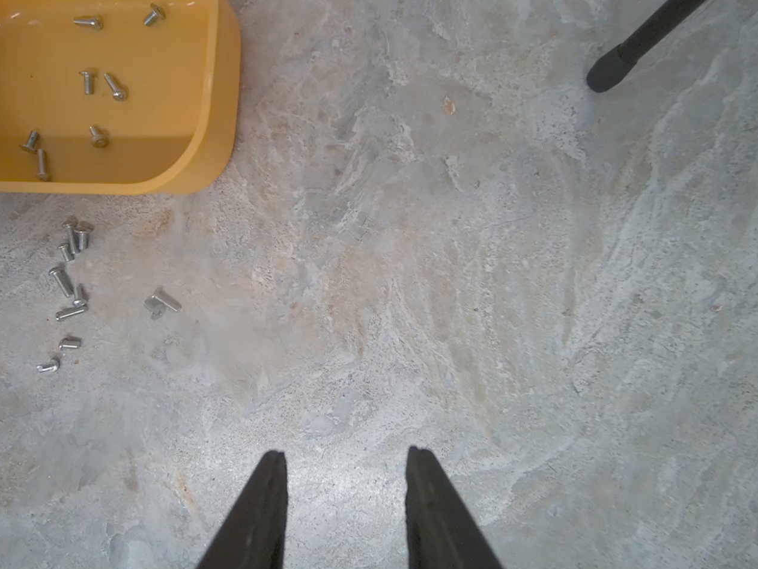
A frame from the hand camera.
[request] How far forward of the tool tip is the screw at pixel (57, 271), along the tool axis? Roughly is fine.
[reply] 20cm.
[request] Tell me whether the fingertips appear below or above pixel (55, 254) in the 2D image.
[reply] Below.
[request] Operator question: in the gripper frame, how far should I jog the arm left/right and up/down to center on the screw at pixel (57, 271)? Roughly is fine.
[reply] 23cm to the left; 7cm down.
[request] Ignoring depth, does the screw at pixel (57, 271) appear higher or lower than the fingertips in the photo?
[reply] Higher.
